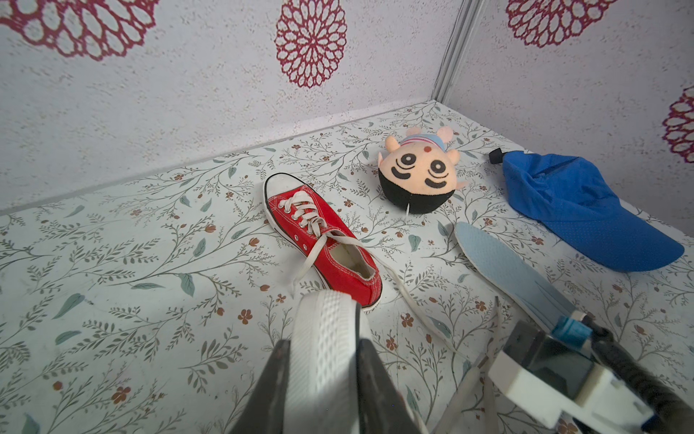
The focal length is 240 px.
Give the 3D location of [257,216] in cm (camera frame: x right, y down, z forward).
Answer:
(-11.5, 0.2, 38.5)

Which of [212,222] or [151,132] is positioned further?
[151,132]

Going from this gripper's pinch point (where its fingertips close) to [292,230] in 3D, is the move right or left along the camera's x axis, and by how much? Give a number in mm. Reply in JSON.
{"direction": "left", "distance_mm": 51}

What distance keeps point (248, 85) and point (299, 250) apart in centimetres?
34.1

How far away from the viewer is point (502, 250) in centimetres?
36.8

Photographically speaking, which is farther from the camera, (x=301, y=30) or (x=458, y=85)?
(x=458, y=85)

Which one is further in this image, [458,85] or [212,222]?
[458,85]

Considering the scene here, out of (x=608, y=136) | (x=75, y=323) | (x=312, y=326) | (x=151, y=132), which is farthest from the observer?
(x=608, y=136)

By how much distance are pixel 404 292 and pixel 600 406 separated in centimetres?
18.9

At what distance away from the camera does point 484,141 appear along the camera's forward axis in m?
0.614

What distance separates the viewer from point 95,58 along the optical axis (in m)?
0.340

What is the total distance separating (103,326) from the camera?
26.8cm

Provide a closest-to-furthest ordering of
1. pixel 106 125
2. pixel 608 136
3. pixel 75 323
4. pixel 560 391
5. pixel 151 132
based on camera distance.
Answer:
1. pixel 560 391
2. pixel 75 323
3. pixel 106 125
4. pixel 151 132
5. pixel 608 136

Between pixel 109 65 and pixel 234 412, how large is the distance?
0.460 meters

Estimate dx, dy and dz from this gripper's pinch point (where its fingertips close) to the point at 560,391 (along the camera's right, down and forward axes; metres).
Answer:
(0.132, 0.044, 0.044)

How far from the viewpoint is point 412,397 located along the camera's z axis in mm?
240

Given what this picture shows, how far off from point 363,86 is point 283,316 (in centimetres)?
57.5

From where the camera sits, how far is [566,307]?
312 mm

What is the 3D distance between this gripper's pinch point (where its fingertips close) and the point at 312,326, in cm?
2.1

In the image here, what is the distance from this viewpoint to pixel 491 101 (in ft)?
2.266

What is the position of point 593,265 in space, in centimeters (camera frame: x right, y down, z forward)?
(41.4, 7.4, 38.0)

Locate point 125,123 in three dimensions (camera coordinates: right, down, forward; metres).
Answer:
(-0.340, -0.142, 0.403)

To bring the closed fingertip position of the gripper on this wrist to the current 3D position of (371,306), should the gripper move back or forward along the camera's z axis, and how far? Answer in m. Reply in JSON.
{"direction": "forward", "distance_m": 0.183}

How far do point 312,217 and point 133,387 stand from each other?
249mm

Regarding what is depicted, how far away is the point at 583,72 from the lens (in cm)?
52.7

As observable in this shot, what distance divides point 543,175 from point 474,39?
0.440m

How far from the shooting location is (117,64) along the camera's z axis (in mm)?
357
